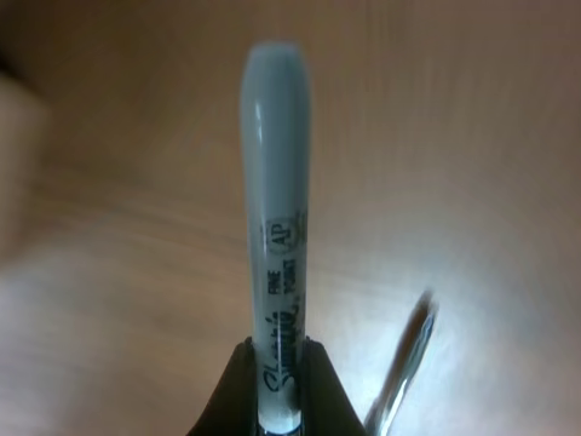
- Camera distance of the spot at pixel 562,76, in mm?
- 231 millimetres
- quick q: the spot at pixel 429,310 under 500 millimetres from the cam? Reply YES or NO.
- YES
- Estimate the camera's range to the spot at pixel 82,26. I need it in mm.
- 224 millimetres
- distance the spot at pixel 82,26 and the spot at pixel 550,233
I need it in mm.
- 316 millimetres
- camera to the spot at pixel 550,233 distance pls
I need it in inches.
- 10.1 inches
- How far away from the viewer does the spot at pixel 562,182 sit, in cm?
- 24.8 centimetres
